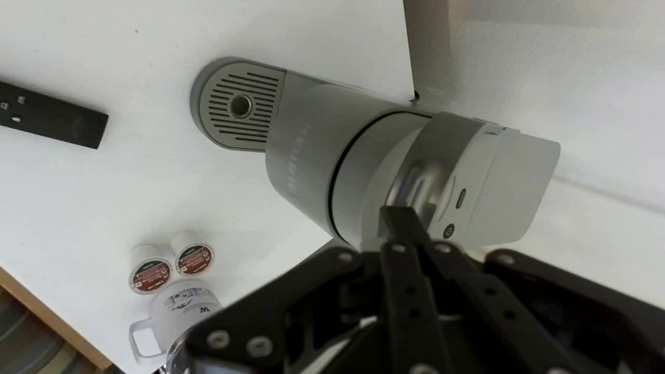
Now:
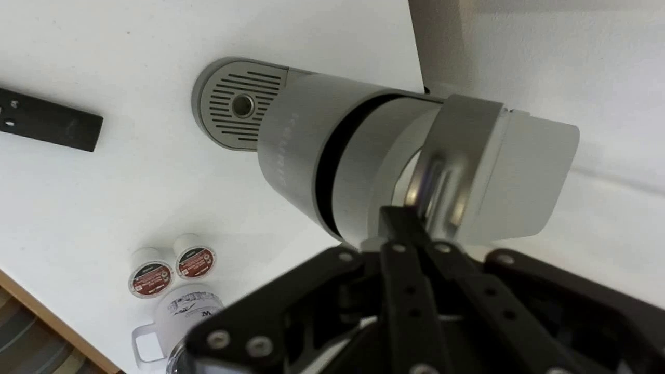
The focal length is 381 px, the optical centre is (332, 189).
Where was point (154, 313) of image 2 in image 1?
[150, 308]
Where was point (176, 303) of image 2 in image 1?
[174, 299]
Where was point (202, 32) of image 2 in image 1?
[208, 34]
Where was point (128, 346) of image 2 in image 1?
[125, 340]
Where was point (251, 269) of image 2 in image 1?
[244, 265]
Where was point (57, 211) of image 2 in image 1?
[58, 207]
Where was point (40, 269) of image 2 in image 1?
[38, 264]
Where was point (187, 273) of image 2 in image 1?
[186, 270]
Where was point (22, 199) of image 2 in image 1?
[23, 194]
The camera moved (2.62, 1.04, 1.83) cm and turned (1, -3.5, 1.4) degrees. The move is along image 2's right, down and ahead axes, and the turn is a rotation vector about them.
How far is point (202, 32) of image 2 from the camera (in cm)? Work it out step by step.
In image 1: (208, 34)
Lens distortion: small
Corrected for the turn = (208, 34) rotated by (-1, 3.5, -1.4) degrees = (230, 47)
Shift in x = 230 - 202 = 28 px
Pixels from centre = 230 - 332 = -102 px
Depth = (focal length * move right - pixels from centre * move ahead) / shift = (381 * 2.62 - (-102) * 1.83) / 28 = (998.22 - (-186.66)) / 28 = 1184.88 / 28 = 42.3 cm
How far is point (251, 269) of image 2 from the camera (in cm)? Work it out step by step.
In image 1: (244, 265)
Lens distortion: small
Corrected for the turn = (244, 265) rotated by (-1, 3.5, -1.4) degrees = (270, 273)
Shift in x = 270 - 251 = 19 px
Pixels from centre = 270 - 332 = -62 px
Depth = (focal length * move right - pixels from centre * move ahead) / shift = (381 * 2.62 - (-62) * 1.83) / 19 = (998.22 - (-113.46)) / 19 = 1111.68 / 19 = 58.5 cm
